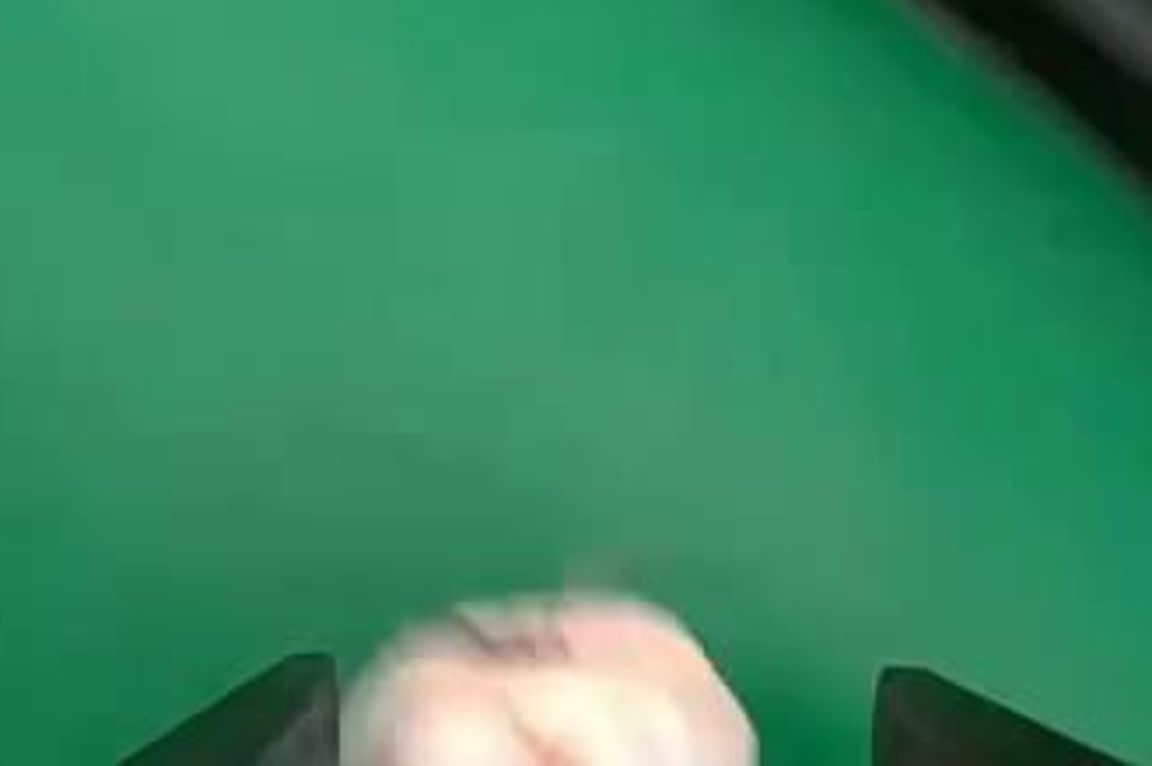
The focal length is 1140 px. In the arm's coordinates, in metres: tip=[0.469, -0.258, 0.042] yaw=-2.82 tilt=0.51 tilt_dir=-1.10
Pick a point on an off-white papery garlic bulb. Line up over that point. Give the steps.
Off-white papery garlic bulb: at (551, 743)
Spot straight below the gripper: (620, 703)
Offset right in the image: about -0.008 m
Offset up in the image: about -0.004 m
Image right, in the arm's axes = (cos(yaw), sin(yaw)) = (cos(-2.82), sin(-2.82)) = (-0.949, -0.316)
Image up, in the arm's axes = (-sin(yaw), cos(yaw)) = (0.316, -0.949)
Move = offset right * image right + offset up * image up = -0.008 * (-0.949, -0.316) + (-0.004) * (0.316, -0.949) = (0.006, 0.006) m
Goal = tip + move = (0.469, -0.258) + (0.006, 0.006) = (0.475, -0.252) m
Length of the move = sqrt(0.006^2 + 0.006^2) = 0.008 m
Lined up to begin with (within 0.02 m)? 0.008 < 0.02, so yes
